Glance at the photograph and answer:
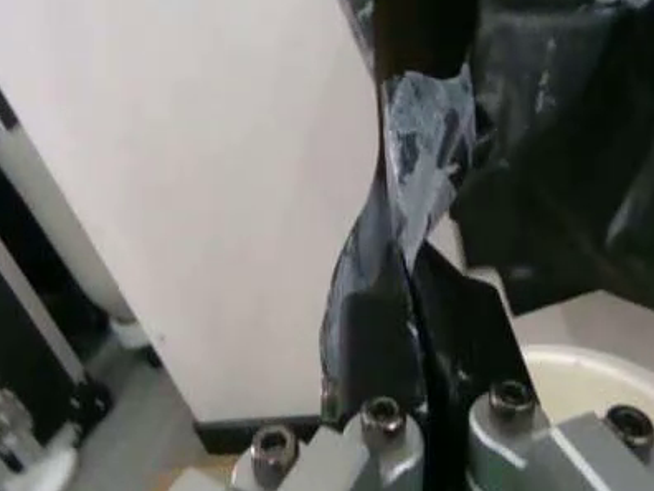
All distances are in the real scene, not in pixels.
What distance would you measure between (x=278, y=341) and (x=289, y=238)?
0.144 metres

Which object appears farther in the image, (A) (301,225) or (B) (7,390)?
(B) (7,390)

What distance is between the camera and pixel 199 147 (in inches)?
24.81

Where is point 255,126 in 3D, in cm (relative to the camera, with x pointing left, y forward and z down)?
(7.5, 58.0, -9.4)

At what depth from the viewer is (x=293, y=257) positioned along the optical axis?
0.648 meters

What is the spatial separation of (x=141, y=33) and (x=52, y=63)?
16.1cm

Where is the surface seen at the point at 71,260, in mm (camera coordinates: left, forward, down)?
(568, 1226, 26)

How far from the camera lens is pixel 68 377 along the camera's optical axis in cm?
123.1

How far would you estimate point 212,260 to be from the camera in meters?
0.716

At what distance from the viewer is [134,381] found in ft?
4.330

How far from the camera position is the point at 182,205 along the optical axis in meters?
0.692

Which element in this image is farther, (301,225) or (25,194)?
(25,194)

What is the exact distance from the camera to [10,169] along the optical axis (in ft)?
3.790

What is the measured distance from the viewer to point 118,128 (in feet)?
2.218

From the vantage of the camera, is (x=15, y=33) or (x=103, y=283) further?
(x=103, y=283)

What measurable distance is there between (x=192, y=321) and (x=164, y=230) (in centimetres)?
12.4

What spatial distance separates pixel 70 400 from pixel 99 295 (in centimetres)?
18.9
